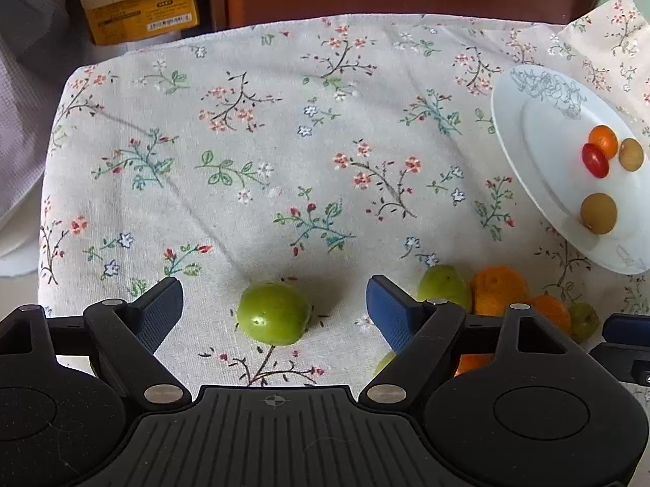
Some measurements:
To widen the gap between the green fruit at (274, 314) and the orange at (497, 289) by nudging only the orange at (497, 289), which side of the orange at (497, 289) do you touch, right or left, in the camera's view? left
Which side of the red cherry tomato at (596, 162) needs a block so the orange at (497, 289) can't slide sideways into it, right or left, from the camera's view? left
